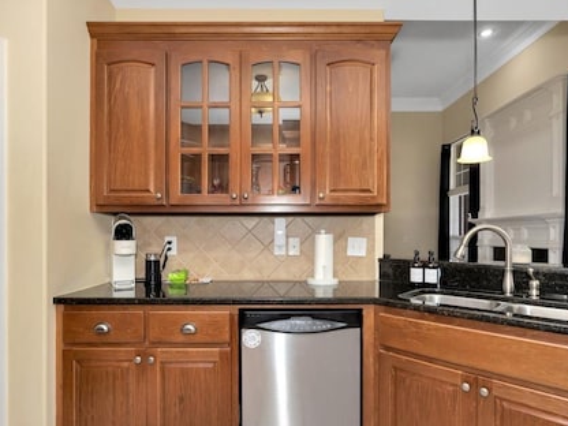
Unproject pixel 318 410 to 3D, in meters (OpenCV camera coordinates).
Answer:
(0.17, 0.98, 1.89)

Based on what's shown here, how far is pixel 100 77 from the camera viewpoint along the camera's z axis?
2258 millimetres

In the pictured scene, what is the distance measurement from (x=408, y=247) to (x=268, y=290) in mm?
3456

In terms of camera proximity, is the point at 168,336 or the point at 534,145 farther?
the point at 534,145

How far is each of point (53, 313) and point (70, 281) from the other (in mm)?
200

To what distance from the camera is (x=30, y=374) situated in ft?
5.57

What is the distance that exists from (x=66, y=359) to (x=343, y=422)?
4.61 ft

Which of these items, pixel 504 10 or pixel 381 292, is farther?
pixel 504 10

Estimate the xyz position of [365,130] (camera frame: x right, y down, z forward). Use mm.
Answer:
(473, -485, 2338)

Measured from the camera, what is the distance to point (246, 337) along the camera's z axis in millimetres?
1879

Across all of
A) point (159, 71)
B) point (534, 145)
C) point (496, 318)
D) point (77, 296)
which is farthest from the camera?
point (534, 145)

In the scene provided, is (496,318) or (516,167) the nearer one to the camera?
(496,318)

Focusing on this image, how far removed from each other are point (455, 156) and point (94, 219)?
413cm

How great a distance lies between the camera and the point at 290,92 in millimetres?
2356

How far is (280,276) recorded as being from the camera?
8.55ft

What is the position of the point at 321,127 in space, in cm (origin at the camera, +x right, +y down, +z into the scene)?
(22, -50, 234)

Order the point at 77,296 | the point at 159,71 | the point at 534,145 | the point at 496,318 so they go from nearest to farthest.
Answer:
the point at 496,318, the point at 77,296, the point at 159,71, the point at 534,145

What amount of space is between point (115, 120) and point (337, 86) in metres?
1.34

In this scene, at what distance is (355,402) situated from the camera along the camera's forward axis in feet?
6.24

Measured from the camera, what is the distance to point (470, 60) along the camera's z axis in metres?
3.91

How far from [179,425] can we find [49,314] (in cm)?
83

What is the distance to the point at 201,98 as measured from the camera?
7.59 feet

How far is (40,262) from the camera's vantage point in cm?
172
